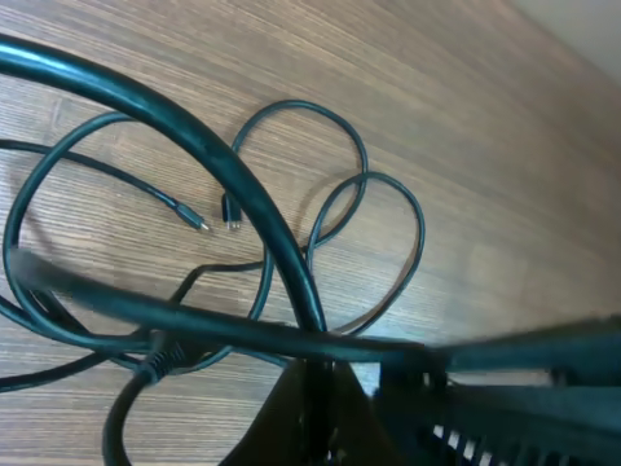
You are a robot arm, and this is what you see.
depth of point (238, 357)
~321 millimeters
Calculate the distance from point (212, 110) to point (534, 189).
~384 millimeters
Which has the larger depth value, point (212, 110) or point (534, 189)?
point (534, 189)
Let me know the depth of point (408, 215).
~401 millimeters
